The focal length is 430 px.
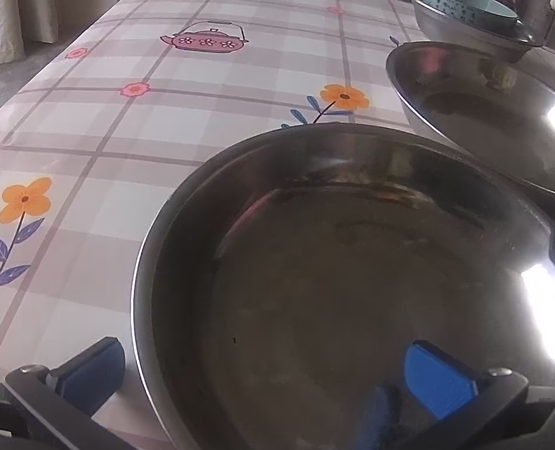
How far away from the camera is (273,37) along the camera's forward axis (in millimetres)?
367

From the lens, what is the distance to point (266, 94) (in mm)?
290

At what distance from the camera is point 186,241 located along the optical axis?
0.162 meters

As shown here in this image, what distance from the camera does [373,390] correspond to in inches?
5.92

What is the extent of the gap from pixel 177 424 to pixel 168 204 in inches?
3.32

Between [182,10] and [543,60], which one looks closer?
[182,10]

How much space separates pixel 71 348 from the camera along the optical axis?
0.487 ft

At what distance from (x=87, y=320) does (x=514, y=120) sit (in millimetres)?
345

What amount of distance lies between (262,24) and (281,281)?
0.304 m

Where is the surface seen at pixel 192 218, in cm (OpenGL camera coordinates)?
(-3.3, 0.3, -16.5)

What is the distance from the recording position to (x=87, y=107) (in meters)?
0.264

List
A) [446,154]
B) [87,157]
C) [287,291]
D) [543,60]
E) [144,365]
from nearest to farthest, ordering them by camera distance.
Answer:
1. [144,365]
2. [287,291]
3. [446,154]
4. [87,157]
5. [543,60]

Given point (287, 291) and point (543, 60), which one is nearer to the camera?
point (287, 291)

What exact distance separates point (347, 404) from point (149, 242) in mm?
92

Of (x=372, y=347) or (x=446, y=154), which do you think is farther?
(x=446, y=154)

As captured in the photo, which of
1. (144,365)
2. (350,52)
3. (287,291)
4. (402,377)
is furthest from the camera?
(350,52)

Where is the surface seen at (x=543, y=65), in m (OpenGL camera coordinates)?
(0.349, 0.213, -0.460)

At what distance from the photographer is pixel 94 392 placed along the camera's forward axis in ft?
0.355

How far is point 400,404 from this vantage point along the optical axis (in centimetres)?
14.6

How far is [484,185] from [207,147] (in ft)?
0.501

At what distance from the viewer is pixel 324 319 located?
170mm

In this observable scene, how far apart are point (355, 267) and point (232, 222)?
0.057 metres

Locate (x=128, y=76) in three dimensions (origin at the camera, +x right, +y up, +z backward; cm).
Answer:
(-11.1, 11.3, -29.6)
